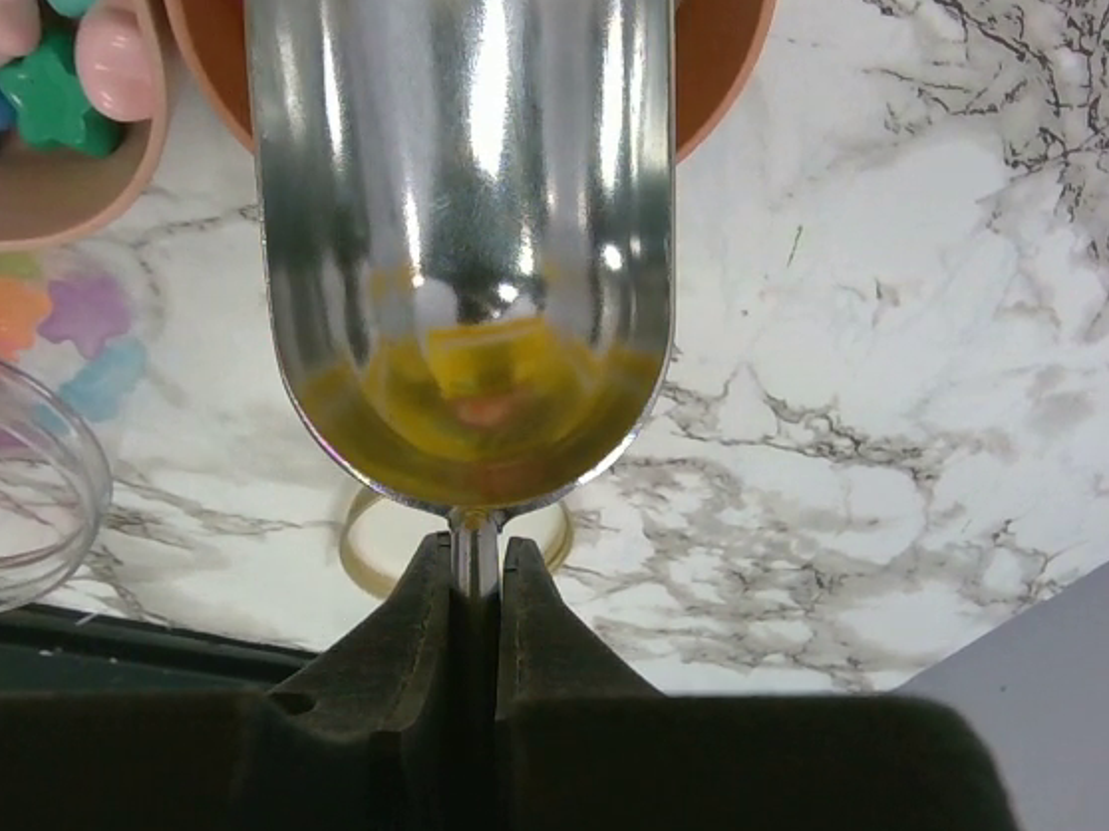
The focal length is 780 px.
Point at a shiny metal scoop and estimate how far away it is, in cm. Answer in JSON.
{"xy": [462, 126], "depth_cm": 11.1}
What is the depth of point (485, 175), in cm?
11.3
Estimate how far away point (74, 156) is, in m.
0.165
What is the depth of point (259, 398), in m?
0.240
